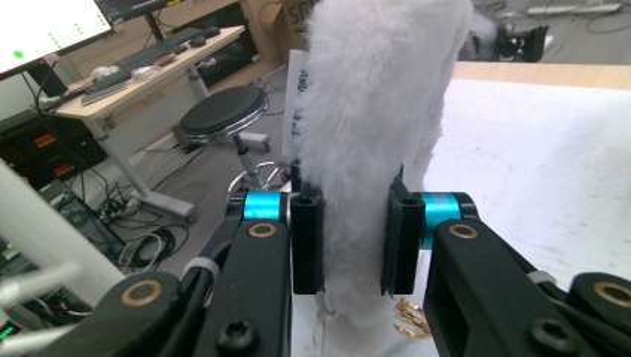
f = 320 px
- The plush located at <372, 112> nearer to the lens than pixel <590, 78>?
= yep
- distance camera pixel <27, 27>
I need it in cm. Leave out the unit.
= 117.8
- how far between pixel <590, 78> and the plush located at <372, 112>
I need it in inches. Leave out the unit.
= 22.9
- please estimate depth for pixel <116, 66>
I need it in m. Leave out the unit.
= 1.487
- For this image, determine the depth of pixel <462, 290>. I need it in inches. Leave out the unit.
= 2.4
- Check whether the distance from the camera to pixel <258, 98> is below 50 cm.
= nope
